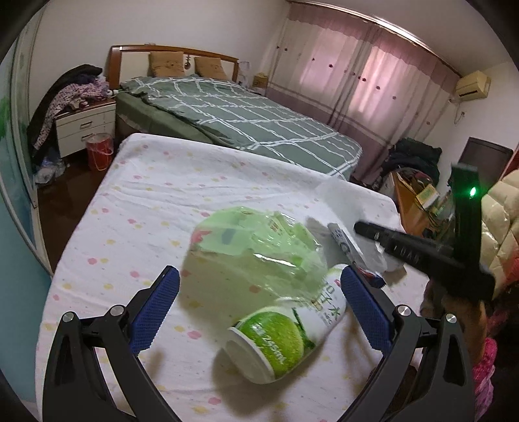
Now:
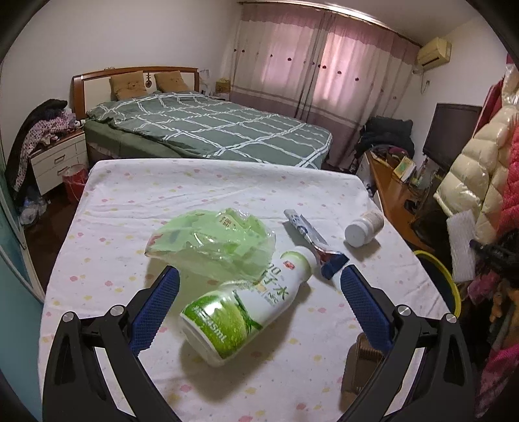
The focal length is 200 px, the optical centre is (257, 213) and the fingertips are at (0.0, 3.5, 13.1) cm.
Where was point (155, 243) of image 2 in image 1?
[203, 240]
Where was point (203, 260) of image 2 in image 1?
[264, 271]
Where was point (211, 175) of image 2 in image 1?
[257, 172]
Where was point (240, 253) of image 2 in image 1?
[305, 268]
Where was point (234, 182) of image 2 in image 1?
[280, 184]
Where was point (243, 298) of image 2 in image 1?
[302, 317]
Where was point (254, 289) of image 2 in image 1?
[312, 308]
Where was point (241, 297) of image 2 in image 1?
[300, 316]
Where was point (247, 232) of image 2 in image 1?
[294, 240]
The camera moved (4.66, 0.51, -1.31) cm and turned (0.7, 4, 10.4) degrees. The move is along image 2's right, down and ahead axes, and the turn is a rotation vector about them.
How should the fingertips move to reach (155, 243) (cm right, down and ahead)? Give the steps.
In image 1: (203, 240)
Lens distortion: too large to triangulate
Estimated depth ≈ 17.2 cm
Right of the camera ≈ -9.7 cm
Down from the camera ≈ 2.8 cm
From the fingertips = (right, down, depth) - fingertips = (-9.7, 2.8, 17.2) - (0.0, 3.5, 13.1) = (-9.7, -0.7, 4.1) cm
Is that point where the fingertips would close? no
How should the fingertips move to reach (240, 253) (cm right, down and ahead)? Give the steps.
In image 1: (305, 268)
Lens distortion: small
Corrected for the turn = (305, 268) rotated by (-0.7, -4, -10.4) degrees = (300, 262)
Parallax in x = 300 - 240 = 60 px
Pixels from centre = 300 - 257 = 43 px
Depth = (focal length × move right - pixels from centre × move ahead) / parallax = (200 × 4.66 - 43 × (-1.31)) / 60 = (932 - (-56.33)) / 60 = 988.33 / 60 = 16.5 cm
Right of the camera = (x - centre x) × depth / focal length = (240 - 257) × 16.5 / 200 = -1.4 cm
Down from the camera = (y - centre y) × depth / focal length = (253 - 213) × 16.5 / 200 = 3.3 cm
From the fingertips = (right, down, depth) - fingertips = (-1.4, 3.3, 16.5) - (0.0, 3.5, 13.1) = (-1.4, -0.2, 3.4) cm
Is that point where the fingertips would close? no
